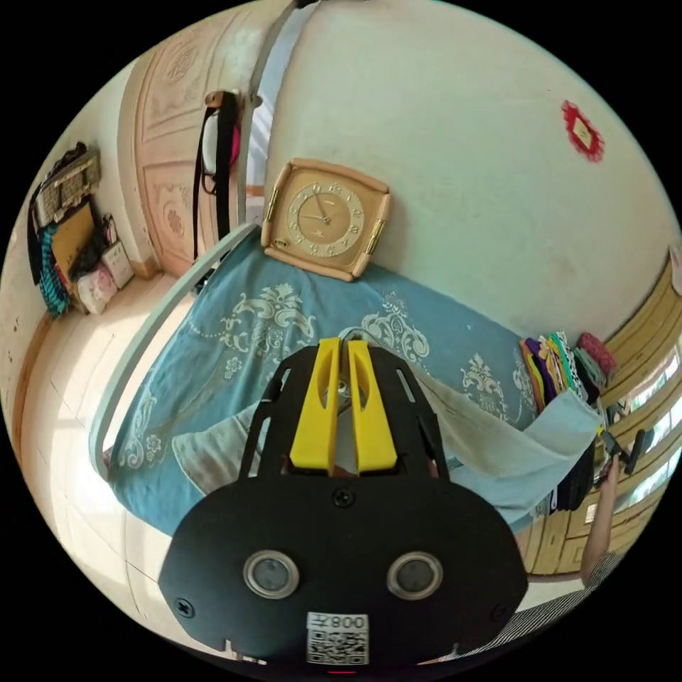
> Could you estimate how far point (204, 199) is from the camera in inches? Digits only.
26.6
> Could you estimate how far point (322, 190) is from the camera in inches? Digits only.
25.5
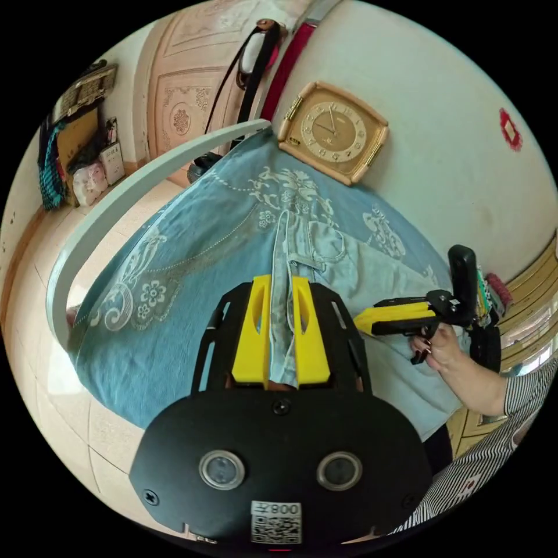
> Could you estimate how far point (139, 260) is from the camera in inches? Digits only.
9.5
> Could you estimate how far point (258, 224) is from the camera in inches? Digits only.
15.2
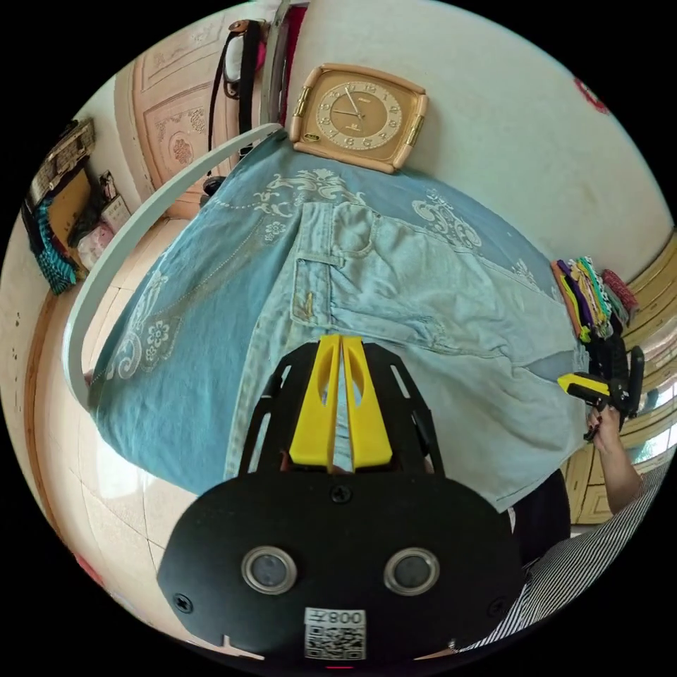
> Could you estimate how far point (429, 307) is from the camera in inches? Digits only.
14.9
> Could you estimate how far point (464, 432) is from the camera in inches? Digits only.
11.1
